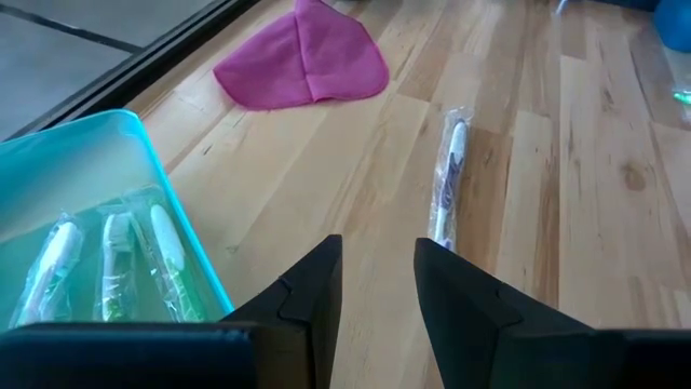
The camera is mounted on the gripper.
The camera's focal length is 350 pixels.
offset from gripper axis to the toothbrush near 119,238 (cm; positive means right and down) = -16.6, 5.2
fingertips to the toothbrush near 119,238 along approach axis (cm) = 11.6
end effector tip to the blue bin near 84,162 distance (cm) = 24.8
